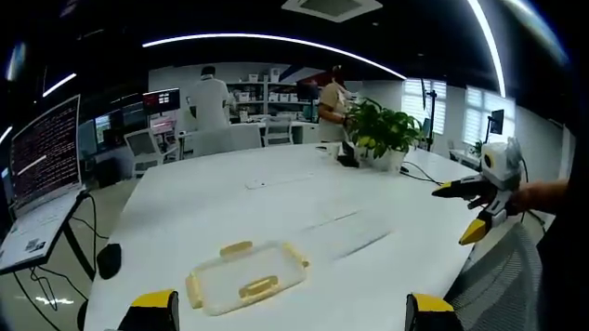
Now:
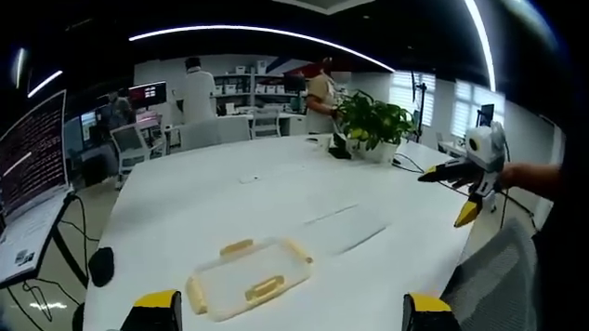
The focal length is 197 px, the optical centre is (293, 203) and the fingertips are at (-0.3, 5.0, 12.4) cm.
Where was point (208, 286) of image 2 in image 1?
[206, 284]
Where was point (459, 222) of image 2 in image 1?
[464, 239]
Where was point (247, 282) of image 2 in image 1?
[244, 281]
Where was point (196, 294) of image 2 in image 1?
[194, 289]
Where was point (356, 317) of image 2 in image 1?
[350, 320]
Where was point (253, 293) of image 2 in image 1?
[246, 291]
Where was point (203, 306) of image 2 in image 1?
[200, 301]
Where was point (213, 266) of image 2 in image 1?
[213, 265]
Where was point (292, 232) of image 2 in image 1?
[292, 237]
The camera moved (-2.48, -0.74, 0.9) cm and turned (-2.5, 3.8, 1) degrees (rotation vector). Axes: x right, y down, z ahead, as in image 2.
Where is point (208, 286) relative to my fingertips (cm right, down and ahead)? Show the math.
Match in image 1: (206, 284)
Lens distortion: too large to triangulate
Depth ≈ 26.2 cm
Right of the camera ≈ -13.0 cm
Down from the camera ≈ 12.7 cm
From the fingertips = (right, down, depth) - fingertips = (-13.0, 12.7, 26.2) - (-0.3, 5.0, 12.4) = (-12.7, 7.7, 13.8) cm
Between the fingers? no
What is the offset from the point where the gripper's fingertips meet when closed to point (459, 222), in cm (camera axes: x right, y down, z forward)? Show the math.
Match in image 1: (464, 239)
Lens distortion: too large to triangulate
Depth ≈ 20.9 cm
Right of the camera ≈ 24.1 cm
Down from the camera ≈ 2.7 cm
From the fingertips = (right, down, depth) - fingertips = (24.1, 2.7, 20.9) - (-0.3, 5.0, 12.4) = (24.4, -2.3, 8.5) cm
Between the fingers? no
